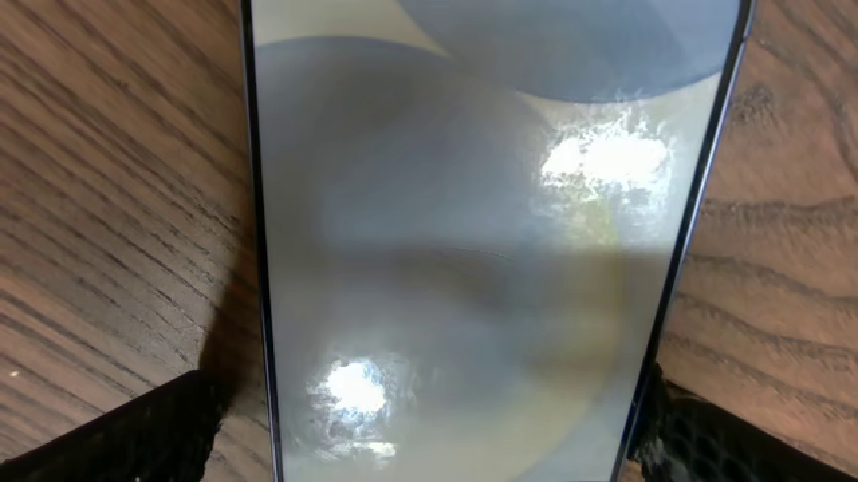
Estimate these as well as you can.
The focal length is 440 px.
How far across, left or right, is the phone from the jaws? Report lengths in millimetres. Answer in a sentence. To be in line with the phone, the fingertips should slide 11 millimeters to the right.
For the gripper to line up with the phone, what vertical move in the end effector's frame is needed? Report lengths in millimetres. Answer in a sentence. To line the gripper up with the phone in its own frame, it must move 39 millimeters up.
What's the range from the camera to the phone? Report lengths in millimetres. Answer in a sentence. As far as I can tell, the phone is 81 millimeters from the camera.
